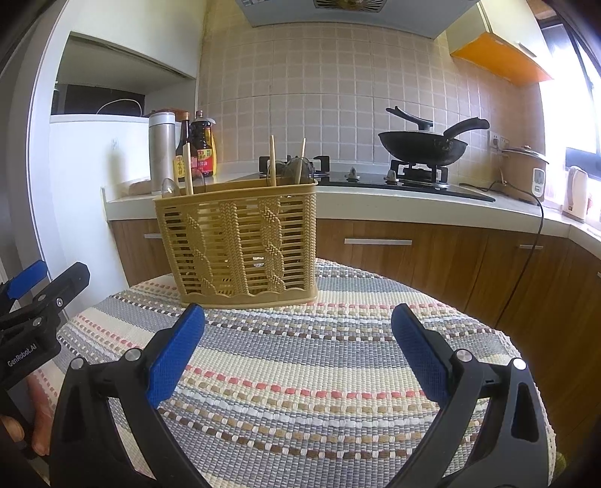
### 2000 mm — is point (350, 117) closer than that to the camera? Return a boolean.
true

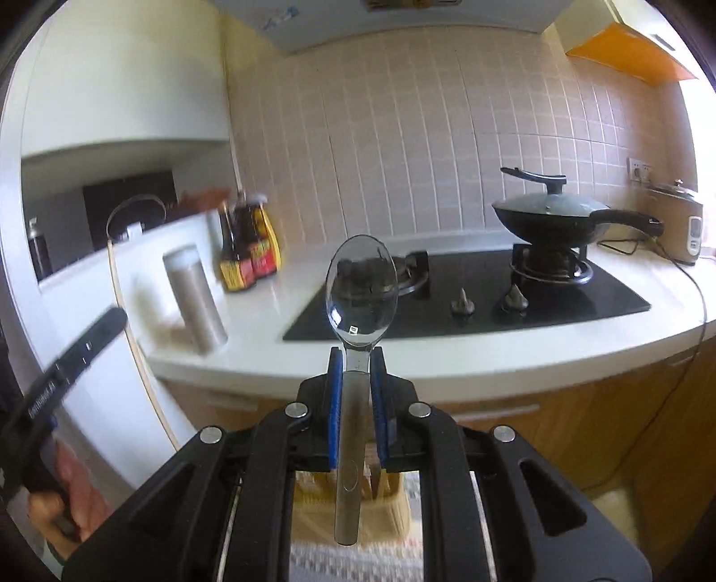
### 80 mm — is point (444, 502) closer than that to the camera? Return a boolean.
true

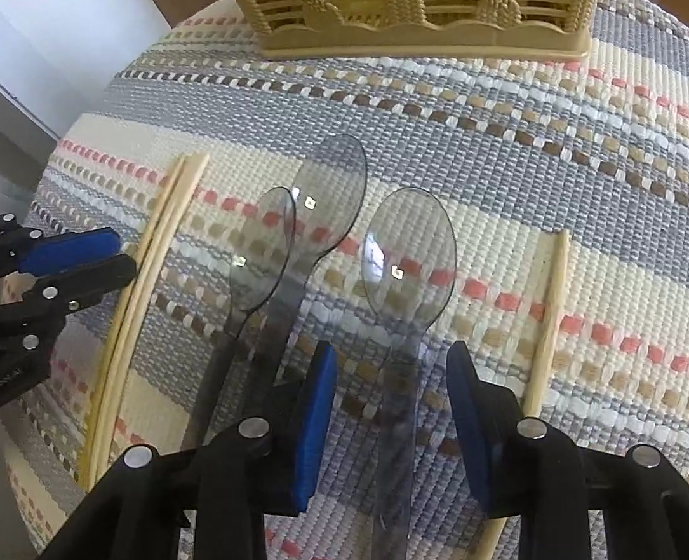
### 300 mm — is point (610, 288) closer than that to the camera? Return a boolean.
true

